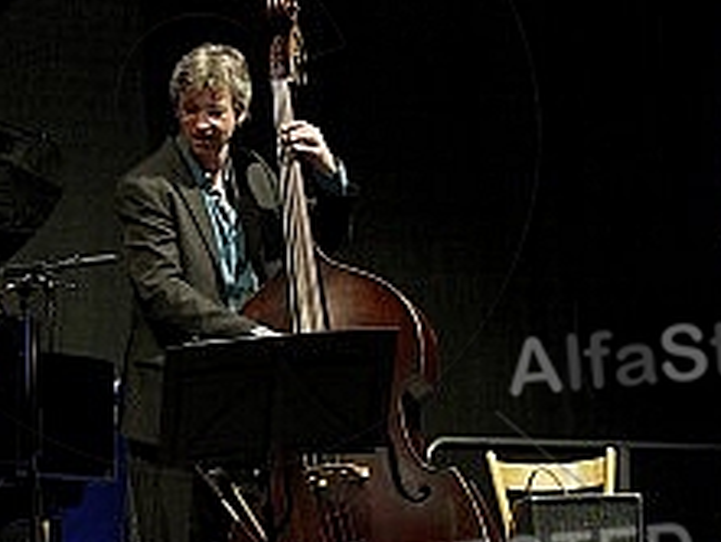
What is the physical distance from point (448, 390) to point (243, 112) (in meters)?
3.68

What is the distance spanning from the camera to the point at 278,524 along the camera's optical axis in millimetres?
5968

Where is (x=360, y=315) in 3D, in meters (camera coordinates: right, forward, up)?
(0.00, 6.22, -0.10)

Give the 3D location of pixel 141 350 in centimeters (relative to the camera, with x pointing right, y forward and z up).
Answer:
(-52, 643, -19)

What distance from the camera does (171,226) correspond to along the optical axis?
6.46m

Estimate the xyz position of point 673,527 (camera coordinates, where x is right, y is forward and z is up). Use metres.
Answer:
(1.19, 10.44, -0.97)

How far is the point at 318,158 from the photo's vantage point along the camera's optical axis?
636cm

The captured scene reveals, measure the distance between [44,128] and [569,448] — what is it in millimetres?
2360

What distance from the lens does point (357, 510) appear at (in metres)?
6.05

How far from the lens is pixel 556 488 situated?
8.71 m

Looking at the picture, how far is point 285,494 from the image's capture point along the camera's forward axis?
6.00 metres

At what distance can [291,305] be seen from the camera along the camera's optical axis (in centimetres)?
624

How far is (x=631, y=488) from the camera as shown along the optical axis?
34.2ft

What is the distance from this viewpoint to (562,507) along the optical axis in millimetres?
7834
